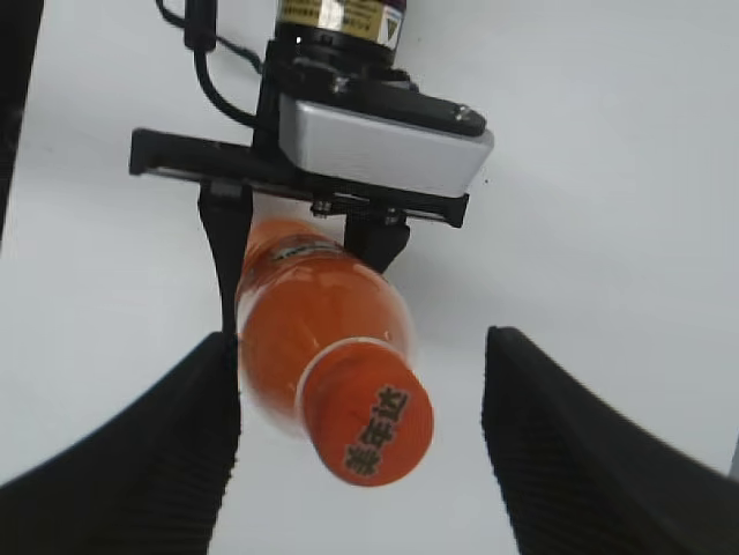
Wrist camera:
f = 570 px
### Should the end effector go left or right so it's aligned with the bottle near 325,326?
Hmm, left.

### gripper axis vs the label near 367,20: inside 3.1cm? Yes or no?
No

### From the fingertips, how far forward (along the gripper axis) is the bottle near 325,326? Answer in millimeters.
39mm along the approach axis.

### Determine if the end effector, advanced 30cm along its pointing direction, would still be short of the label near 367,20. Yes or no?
No

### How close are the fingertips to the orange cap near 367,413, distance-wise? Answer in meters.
About 0.016m.

